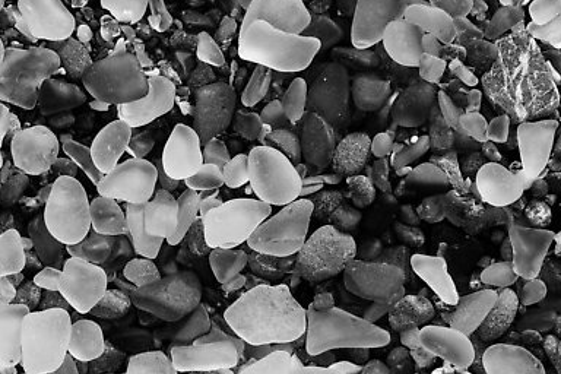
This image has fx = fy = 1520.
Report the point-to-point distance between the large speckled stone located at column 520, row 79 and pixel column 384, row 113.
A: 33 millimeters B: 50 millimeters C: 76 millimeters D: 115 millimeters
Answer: A: 33 millimeters
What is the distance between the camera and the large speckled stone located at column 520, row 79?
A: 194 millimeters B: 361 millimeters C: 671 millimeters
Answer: B: 361 millimeters
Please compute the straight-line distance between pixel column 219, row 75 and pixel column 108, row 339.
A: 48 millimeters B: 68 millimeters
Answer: B: 68 millimeters
